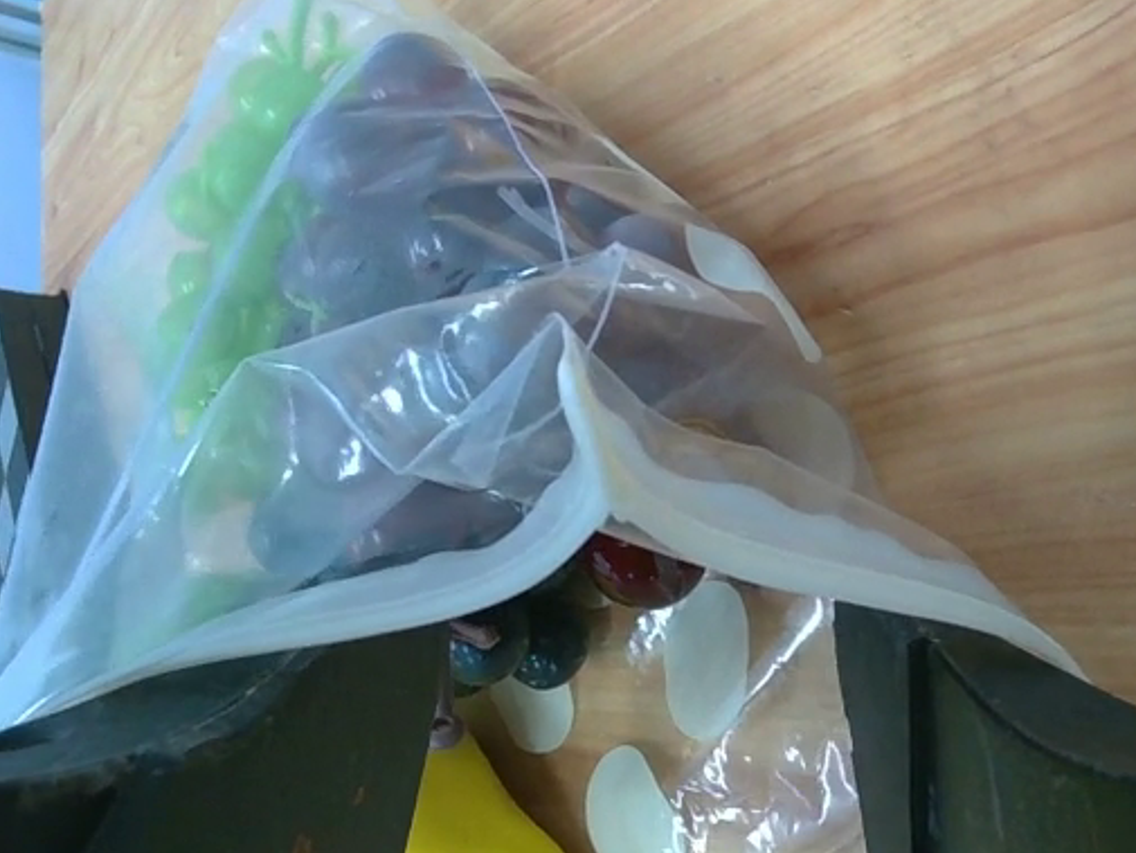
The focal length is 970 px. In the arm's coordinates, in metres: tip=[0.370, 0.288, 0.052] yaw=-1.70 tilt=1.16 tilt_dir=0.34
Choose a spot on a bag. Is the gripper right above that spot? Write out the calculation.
Bag: at (439, 370)
Spot straight below the gripper: (786, 552)
Offset right in the image ~ 0.000 m
Offset up in the image ~ 0.026 m
Image right, in the arm's axes = (cos(yaw), sin(yaw)) = (cos(-1.70), sin(-1.70)) = (-0.129, -0.992)
Image up, in the arm's axes = (-sin(yaw), cos(yaw)) = (0.992, -0.129)
Move = offset right * image right + offset up * image up = 0.000 * (-0.129, -0.992) + 0.026 * (0.992, -0.129) = (0.026, -0.003) m
Target = tip + move = (0.370, 0.288) + (0.026, -0.003) = (0.396, 0.285) m
Length of the move = sqrt(0.026**2 + (-0.003)**2) = 0.026 m
Lined up (within 0.02 m)? 0.026 >= 0.02, so no
